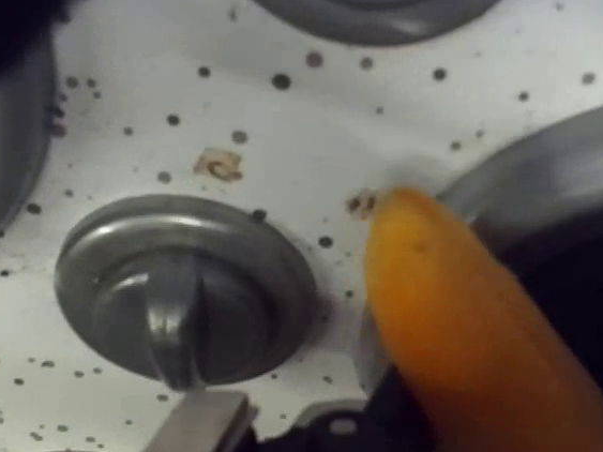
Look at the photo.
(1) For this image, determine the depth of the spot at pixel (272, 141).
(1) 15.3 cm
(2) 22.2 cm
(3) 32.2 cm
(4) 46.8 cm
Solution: 1
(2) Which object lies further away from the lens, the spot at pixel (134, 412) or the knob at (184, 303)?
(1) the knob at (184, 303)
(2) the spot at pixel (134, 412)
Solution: 2
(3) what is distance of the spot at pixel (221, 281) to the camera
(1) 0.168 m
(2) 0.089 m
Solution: 1
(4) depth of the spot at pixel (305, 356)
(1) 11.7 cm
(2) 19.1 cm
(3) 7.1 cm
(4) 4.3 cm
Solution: 2
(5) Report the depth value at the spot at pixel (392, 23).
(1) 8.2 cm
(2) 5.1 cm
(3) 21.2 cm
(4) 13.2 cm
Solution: 4
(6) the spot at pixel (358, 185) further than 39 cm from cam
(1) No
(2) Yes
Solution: 1
